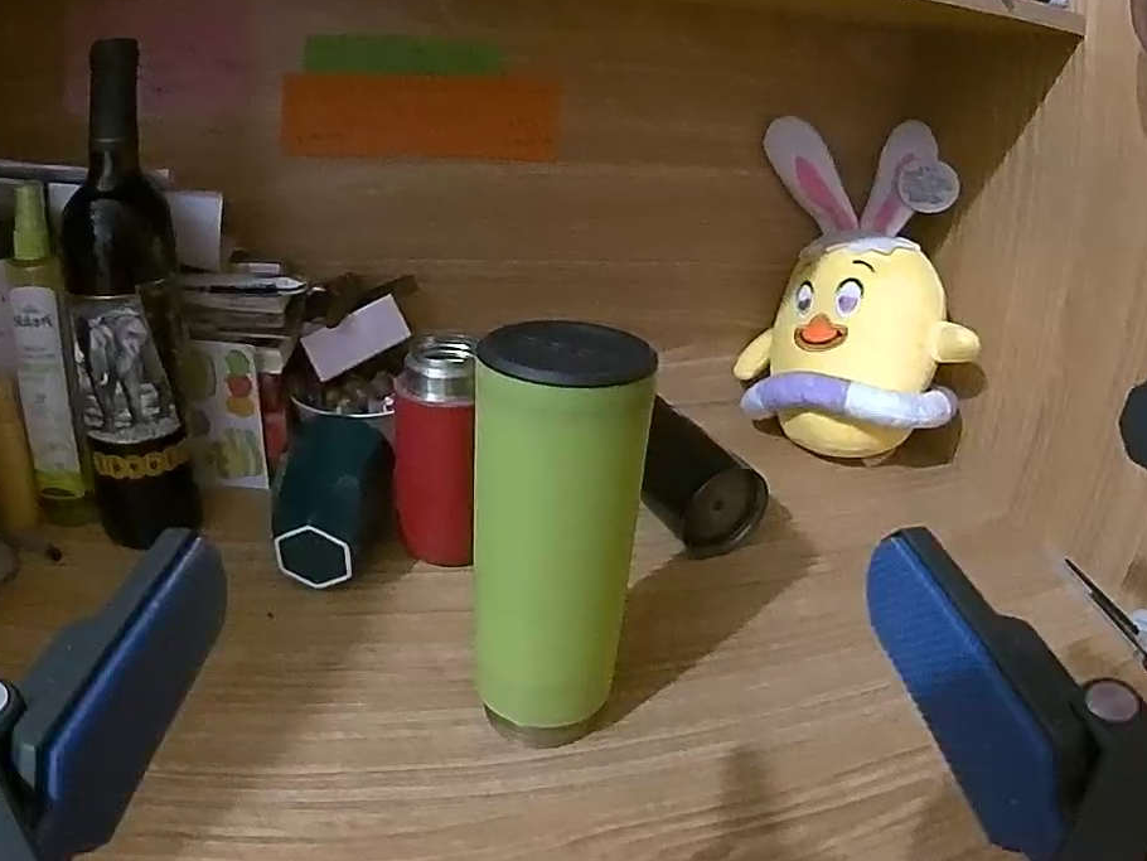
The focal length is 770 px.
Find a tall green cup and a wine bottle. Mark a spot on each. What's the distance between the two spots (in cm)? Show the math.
Tall green cup: pixel (552, 542), depth: about 27.3 cm
Wine bottle: pixel (124, 322), depth: about 36.9 cm
Difference in the image plane: about 24.2 cm
Depth difference = 36.9 - 27.3 = 9.6 cm
Straight-line distance = sqrt(difference in the image plane^2 + depth difference^2) = sqrt(24.2^2 + 9.6^2) = 26.0 cm
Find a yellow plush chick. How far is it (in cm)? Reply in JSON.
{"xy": [858, 347], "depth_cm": 53.7}
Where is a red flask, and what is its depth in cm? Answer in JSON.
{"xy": [439, 467], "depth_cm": 41.2}
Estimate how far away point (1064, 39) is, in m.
0.430
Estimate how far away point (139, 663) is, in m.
0.077
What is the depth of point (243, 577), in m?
0.404
